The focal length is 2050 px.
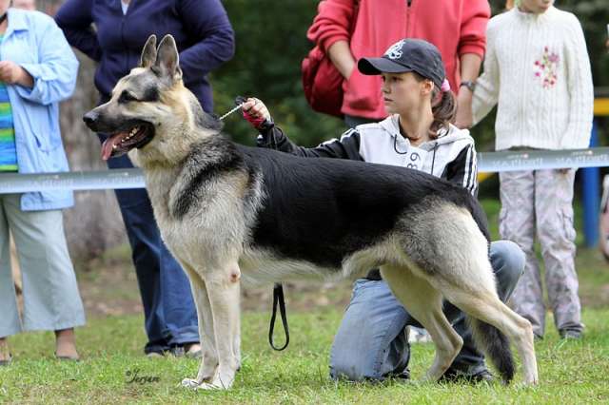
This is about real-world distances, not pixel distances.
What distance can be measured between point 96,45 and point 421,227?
5600mm

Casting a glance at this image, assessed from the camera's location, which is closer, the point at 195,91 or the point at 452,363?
the point at 452,363

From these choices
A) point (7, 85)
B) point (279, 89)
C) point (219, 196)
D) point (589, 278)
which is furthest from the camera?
point (279, 89)

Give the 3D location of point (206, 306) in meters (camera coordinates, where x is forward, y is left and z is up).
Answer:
(10.29, 0.49, -0.52)

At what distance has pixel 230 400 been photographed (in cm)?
953

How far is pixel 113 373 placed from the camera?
11.6m

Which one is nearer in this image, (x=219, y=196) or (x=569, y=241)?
(x=219, y=196)

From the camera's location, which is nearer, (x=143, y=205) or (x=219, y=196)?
(x=219, y=196)

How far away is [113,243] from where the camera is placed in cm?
2506

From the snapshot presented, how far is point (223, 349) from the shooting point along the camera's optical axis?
9945mm

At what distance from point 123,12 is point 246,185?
4052mm

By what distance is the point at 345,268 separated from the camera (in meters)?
9.98

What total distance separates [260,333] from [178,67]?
21.3ft

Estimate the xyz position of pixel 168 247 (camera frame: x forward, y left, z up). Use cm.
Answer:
(1014, 67, -22)

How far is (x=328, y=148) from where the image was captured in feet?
37.0

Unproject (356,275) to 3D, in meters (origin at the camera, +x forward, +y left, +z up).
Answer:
(10.18, -0.26, -0.36)

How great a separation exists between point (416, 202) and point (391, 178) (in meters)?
0.17

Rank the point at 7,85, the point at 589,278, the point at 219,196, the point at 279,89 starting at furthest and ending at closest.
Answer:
the point at 279,89 > the point at 589,278 > the point at 7,85 > the point at 219,196

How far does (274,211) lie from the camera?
9.92 m

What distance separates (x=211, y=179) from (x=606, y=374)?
8.13 feet

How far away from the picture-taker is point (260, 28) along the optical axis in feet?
119

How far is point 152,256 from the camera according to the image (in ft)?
46.4

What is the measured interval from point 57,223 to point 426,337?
274cm
